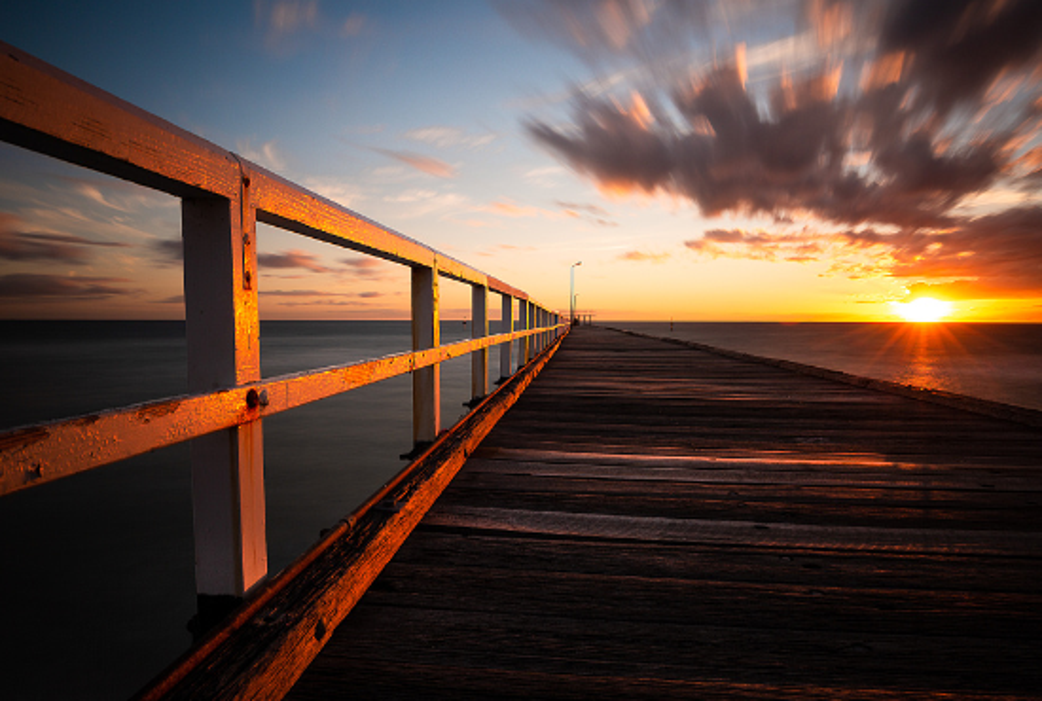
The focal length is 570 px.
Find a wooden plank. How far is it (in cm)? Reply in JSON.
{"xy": [220, 370], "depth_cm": 125.2}
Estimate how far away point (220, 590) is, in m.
1.28
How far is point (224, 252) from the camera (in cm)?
123.7
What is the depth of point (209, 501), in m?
1.29
